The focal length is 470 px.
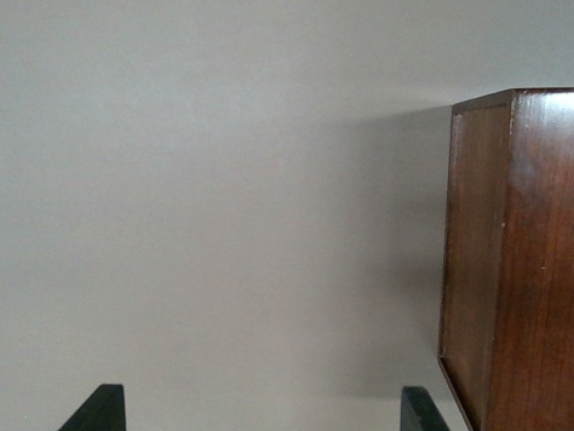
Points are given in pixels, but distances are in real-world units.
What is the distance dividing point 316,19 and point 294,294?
0.360 m

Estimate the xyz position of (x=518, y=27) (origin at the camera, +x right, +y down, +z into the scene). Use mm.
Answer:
(280, -227, 569)

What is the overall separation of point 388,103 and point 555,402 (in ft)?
1.248

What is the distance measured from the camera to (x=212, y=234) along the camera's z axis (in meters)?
0.650

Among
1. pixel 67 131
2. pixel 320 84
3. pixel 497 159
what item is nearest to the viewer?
pixel 497 159

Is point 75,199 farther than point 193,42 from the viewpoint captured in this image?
Yes

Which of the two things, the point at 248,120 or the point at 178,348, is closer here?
the point at 248,120

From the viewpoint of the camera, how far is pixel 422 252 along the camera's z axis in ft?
2.046

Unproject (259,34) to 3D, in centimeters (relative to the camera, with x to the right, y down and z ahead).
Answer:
(-3.4, -22.8, 60.1)

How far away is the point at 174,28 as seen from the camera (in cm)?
61.1

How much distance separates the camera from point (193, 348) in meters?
0.680

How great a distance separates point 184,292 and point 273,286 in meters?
0.128

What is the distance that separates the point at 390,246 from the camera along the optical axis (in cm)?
62.7

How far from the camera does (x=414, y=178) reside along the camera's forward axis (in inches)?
23.99

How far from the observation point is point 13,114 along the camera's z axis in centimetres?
65.1

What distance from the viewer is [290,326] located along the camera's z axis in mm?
659

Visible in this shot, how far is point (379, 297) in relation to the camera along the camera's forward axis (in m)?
0.639

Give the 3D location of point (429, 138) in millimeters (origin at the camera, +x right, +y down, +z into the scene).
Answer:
(181, -98, 600)

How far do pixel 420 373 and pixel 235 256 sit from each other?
30.9 cm

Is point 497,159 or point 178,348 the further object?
point 178,348

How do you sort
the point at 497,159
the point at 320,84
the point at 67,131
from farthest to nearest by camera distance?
the point at 67,131 > the point at 320,84 > the point at 497,159

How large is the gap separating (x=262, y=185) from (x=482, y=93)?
30.2 cm

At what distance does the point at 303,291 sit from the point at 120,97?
35.9cm
